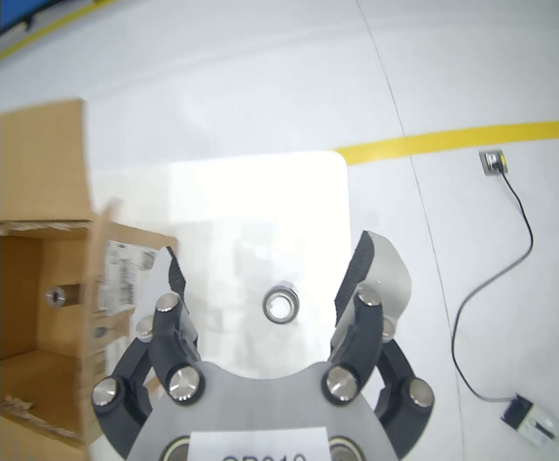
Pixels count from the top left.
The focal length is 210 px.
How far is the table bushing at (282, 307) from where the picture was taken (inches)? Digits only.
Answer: 9.3
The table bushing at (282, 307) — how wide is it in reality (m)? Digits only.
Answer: 0.041
